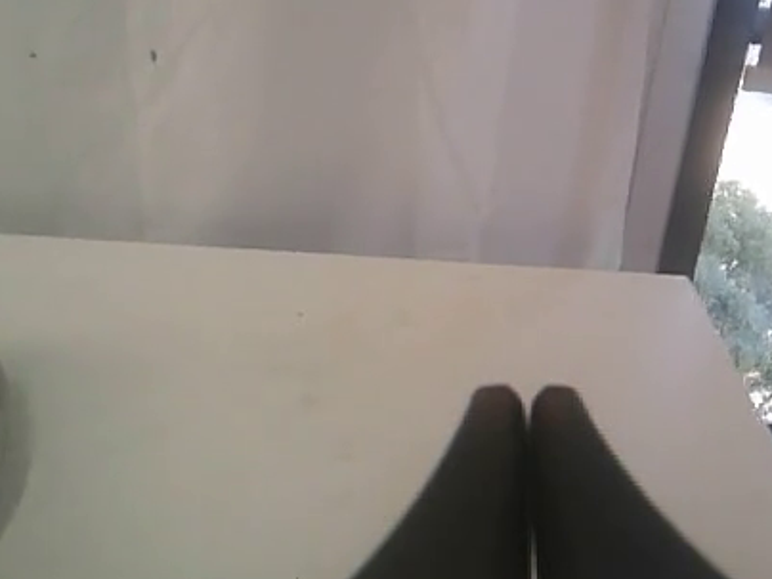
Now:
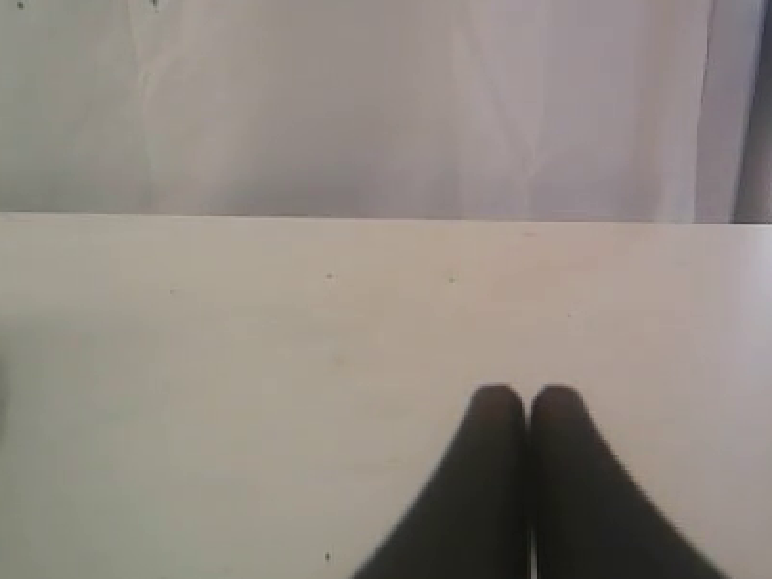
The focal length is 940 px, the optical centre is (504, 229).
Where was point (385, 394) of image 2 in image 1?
[346, 433]
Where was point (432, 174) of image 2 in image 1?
[395, 214]
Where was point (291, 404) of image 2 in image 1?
[268, 440]
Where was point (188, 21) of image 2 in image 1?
[183, 76]
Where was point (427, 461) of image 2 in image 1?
[379, 497]
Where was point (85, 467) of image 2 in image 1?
[100, 494]
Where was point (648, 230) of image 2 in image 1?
[581, 272]
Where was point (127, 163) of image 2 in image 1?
[121, 192]
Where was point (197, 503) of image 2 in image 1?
[194, 530]
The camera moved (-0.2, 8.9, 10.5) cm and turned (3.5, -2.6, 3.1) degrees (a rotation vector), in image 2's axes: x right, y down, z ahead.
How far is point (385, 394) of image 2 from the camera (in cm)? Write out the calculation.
Match in image 1: (346, 433)
Lens distortion: small
Corrected for the turn = (346, 433) rotated by (-3.5, 2.6, -3.1) degrees = (400, 500)
Disparity in y = 500 - 394 = 106 px
Pixels from centre = 500 - 229 = 271 px
Depth = (focal length * move down - pixels from centre * move ahead) / disparity = (940 * 8.9 - 271 * 10.5) / 106 = (8366 - 2845.5) / 106 = 5520.5 / 106 = 52.1 cm
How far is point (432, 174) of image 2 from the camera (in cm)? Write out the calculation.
Match in image 1: (395, 214)
Lens distortion: small
Corrected for the turn = (395, 214) rotated by (-3.5, 2.6, -3.1) degrees = (439, 276)
Disparity in y = 276 - 174 = 102 px
Pixels from centre = 276 - 229 = 47 px
Depth = (focal length * move down - pixels from centre * move ahead) / disparity = (940 * 8.9 - 47 * 10.5) / 102 = (8366 - 493.5) / 102 = 7872.5 / 102 = 77.2 cm
